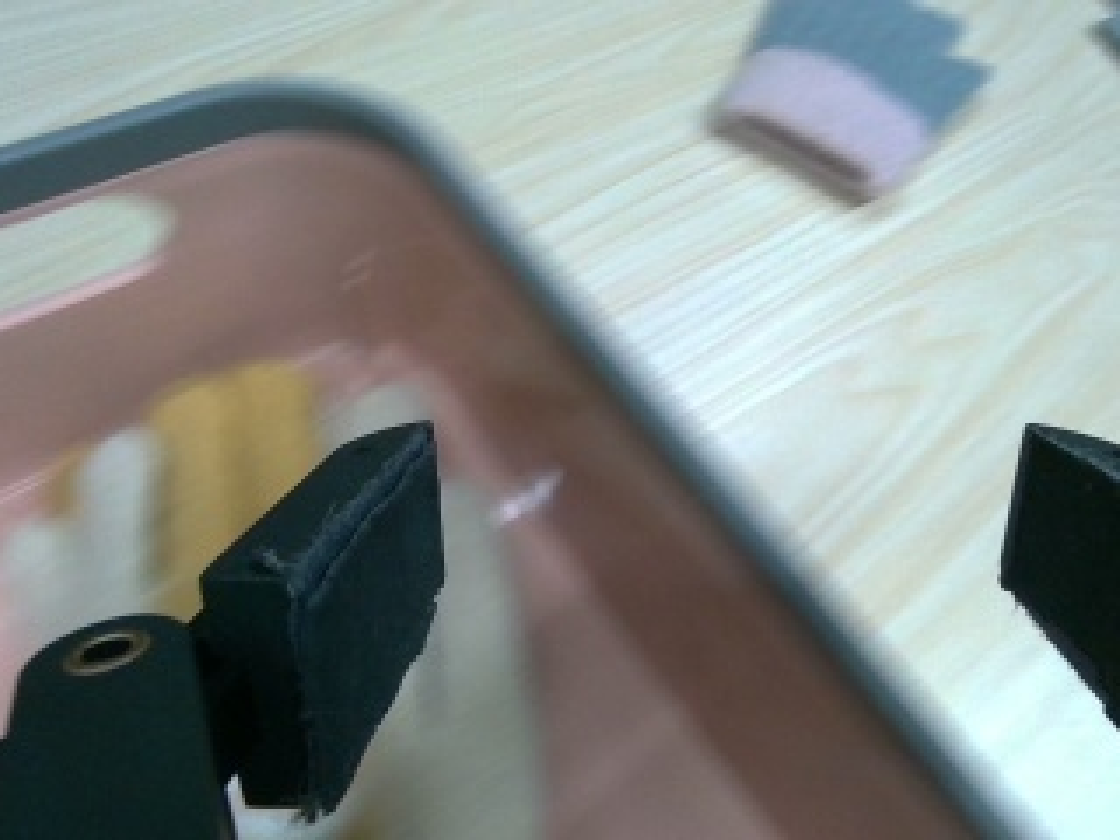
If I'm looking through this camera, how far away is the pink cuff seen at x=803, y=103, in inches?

12.1 in

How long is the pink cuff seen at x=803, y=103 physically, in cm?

8.0 cm

